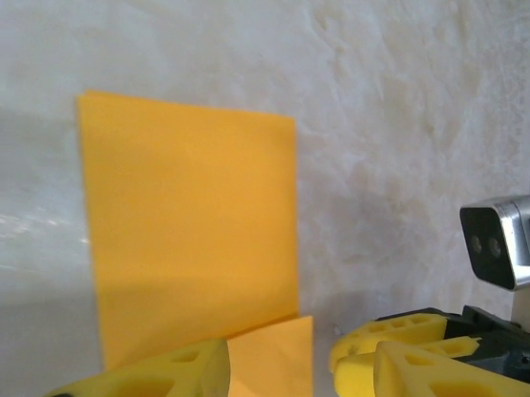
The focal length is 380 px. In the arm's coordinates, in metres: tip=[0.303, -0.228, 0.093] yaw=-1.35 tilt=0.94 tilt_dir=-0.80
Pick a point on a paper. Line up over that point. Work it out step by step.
Paper: at (192, 189)
Going straight down, the gripper lands at: (148, 307)
Offset right in the image ≈ 0.019 m
Offset up in the image ≈ 0.046 m
Image right, in the arm's axes = (cos(yaw), sin(yaw)) = (cos(-1.35), sin(-1.35)) = (0.219, -0.976)
Image up, in the arm's axes = (-sin(yaw), cos(yaw)) = (0.976, 0.219)
Move = offset right * image right + offset up * image up = 0.019 * (0.219, -0.976) + 0.046 * (0.976, 0.219) = (0.049, -0.008) m
Goal = tip + move = (0.303, -0.228) + (0.049, -0.008) = (0.352, -0.236) m
Length of the move = sqrt(0.049^2 + (-0.008)^2) = 0.050 m
Lined up before moving (within 0.02 m)? 0.050 >= 0.02, so no
